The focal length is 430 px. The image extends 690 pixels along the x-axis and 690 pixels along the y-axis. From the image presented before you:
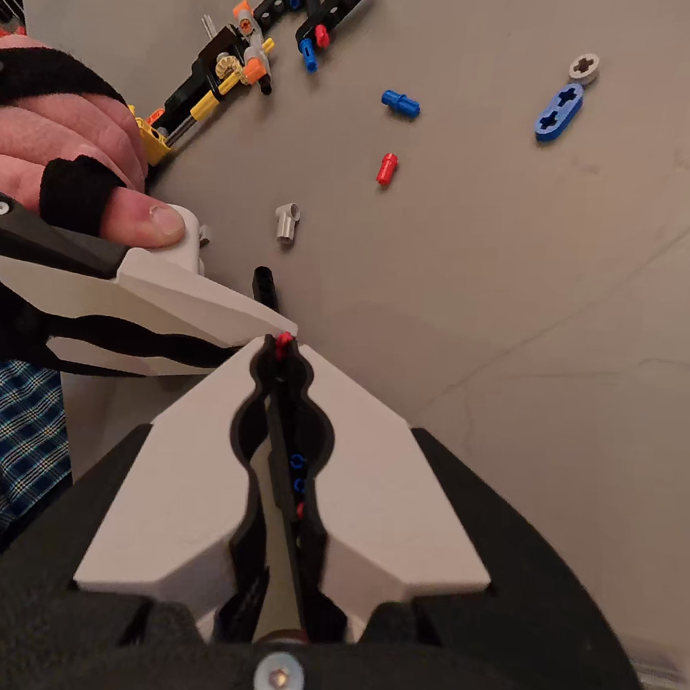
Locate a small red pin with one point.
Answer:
(284, 342)

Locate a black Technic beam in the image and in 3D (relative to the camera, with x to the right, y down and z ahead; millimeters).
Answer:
(291, 492), at (-20, 53, 147)

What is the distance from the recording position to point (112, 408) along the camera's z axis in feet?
0.723

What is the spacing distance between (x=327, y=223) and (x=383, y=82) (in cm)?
5.9

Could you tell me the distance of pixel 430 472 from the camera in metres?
0.084

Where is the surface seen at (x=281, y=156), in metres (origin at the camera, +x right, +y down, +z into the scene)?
(-0.032, -0.085, 0.205)

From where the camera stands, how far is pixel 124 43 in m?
0.320

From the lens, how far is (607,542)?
11.2 cm

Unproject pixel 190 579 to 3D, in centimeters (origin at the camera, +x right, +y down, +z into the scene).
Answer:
(-2.4, 3.6, 5.9)

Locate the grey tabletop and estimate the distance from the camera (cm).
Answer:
[603,370], 12.3 cm

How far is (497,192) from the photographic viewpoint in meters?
0.151

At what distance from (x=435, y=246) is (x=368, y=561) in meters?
0.115

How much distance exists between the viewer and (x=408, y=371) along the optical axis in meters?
0.148

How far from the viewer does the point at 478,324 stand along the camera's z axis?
14.2cm

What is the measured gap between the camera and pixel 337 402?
0.101 meters

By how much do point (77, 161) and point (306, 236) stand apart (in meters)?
0.088

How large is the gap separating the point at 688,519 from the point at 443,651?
0.086 meters
